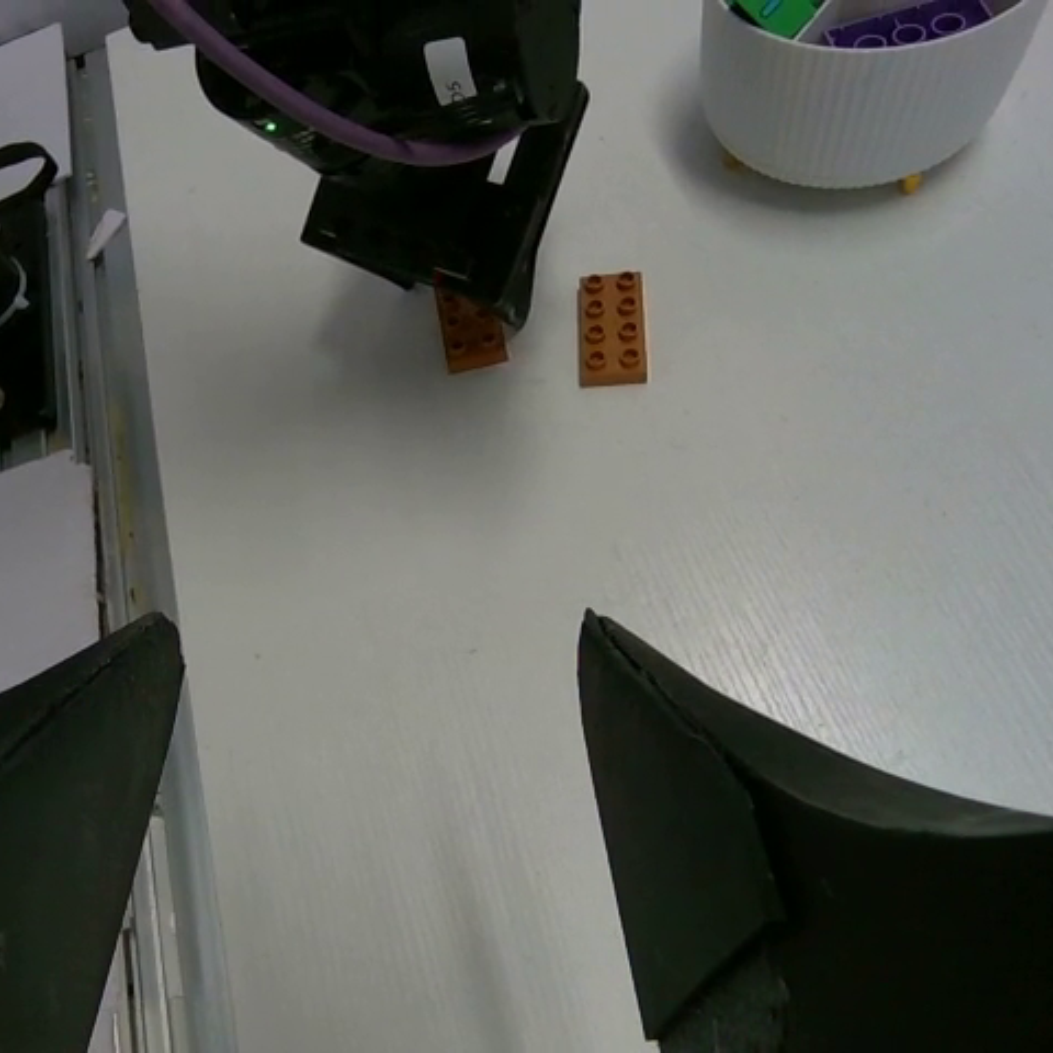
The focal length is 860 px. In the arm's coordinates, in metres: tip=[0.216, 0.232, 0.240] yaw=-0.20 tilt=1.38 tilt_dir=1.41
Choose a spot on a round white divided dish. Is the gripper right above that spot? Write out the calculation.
Round white divided dish: pixel (810, 121)
Going straight down, the gripper lands at: (514, 843)
Offset right in the image ≈ 0.162 m
Offset up in the image ≈ 0.305 m
Image right, in the arm's axes = (cos(yaw), sin(yaw)) = (cos(-0.20), sin(-0.20)) = (0.980, -0.199)
Image up, in the arm's axes = (-sin(yaw), cos(yaw)) = (0.199, 0.980)
Move = offset right · image right + offset up · image up = 0.162 · (0.980, -0.199) + 0.305 · (0.199, 0.980) = (0.219, 0.267) m
Target = tip + move = (0.216, 0.232) + (0.219, 0.267) = (0.435, 0.499) m
Length of the move = √(0.219² + 0.267²) = 0.345 m
Lined up (within 0.02 m)? 0.345 ≥ 0.02, so no
